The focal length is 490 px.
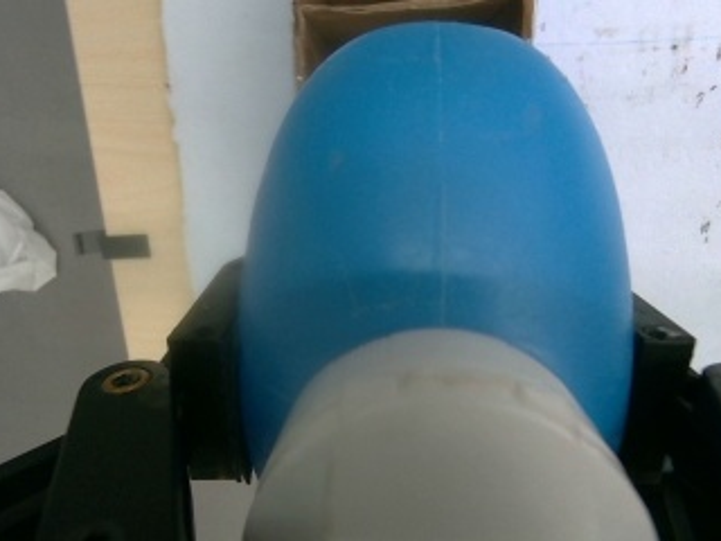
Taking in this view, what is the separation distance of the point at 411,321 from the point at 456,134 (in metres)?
0.027

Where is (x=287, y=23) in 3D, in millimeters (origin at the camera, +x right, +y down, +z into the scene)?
(-54, -182, 359)

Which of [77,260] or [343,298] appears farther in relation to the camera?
[77,260]

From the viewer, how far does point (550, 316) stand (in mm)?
67

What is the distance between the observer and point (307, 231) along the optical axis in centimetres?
7.0

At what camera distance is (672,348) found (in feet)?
0.242

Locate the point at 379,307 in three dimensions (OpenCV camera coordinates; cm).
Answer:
(0.3, 0.5, 6.6)

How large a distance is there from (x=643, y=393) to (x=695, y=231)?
0.379 meters

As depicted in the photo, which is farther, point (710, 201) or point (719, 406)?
point (710, 201)

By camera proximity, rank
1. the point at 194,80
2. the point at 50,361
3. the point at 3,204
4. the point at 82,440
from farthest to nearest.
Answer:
the point at 50,361 > the point at 3,204 > the point at 194,80 > the point at 82,440

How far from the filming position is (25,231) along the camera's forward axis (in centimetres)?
110.2

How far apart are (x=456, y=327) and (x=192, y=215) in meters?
0.375

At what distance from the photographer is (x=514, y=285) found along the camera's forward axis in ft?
0.218

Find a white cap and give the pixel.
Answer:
[449,451]

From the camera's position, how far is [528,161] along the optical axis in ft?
0.230

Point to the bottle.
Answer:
[438,213]

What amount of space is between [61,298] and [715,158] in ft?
4.183

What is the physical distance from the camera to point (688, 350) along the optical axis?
0.242 ft

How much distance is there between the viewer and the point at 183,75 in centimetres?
37.4
